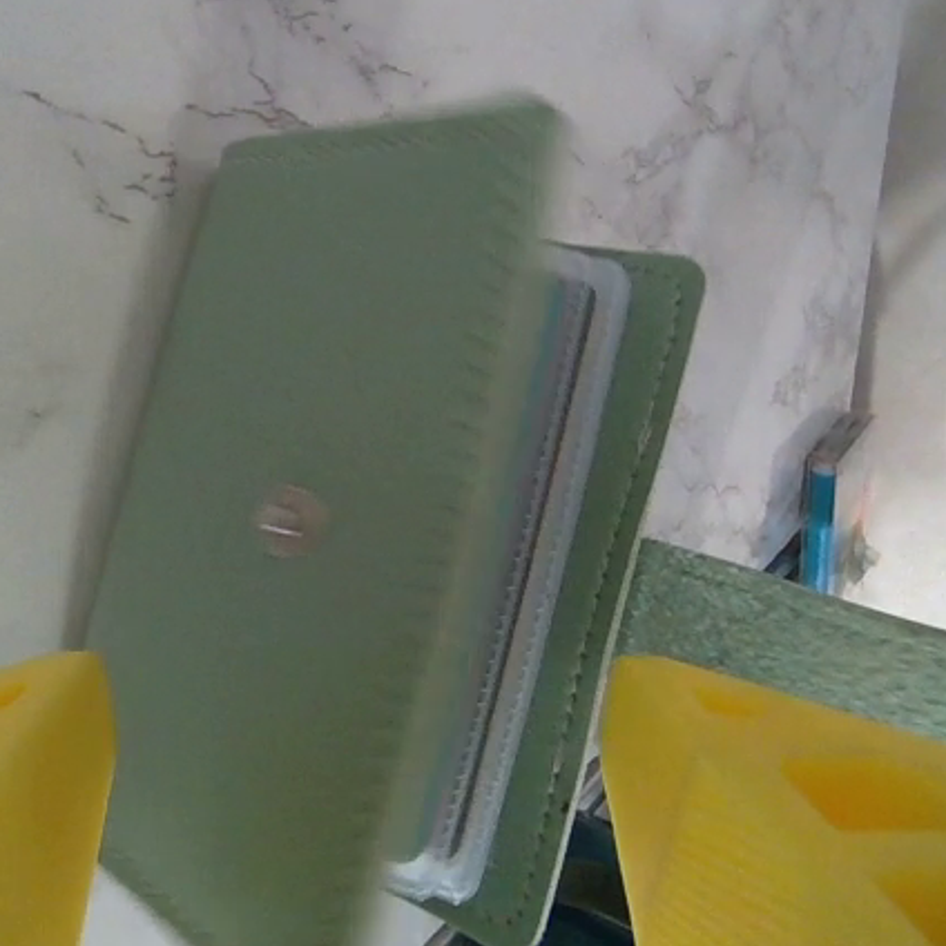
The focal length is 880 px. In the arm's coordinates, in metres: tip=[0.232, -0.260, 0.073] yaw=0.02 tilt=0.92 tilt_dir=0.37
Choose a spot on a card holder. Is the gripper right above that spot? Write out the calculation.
Card holder: pixel (353, 567)
Spot straight below the gripper: (43, 558)
Offset right in the picture: about 0.014 m
Offset up in the picture: about 0.008 m
Picture right, in the arm's axes = (cos(yaw), sin(yaw)) = (cos(0.02), sin(0.02)) = (1.000, 0.020)
Picture up, in the arm's axes = (-sin(yaw), cos(yaw)) = (-0.020, 1.000)
Move = offset right * picture right + offset up * picture up = 0.014 * (1.000, 0.020) + 0.008 * (-0.020, 1.000) = (0.014, 0.008) m
New position = tip + move = (0.232, -0.260) + (0.014, 0.008) = (0.246, -0.252) m
Distance to move = sqrt(0.014^2 + 0.008^2) = 0.016 m
Lined up (within 0.02 m)? 0.016 < 0.02, so yes
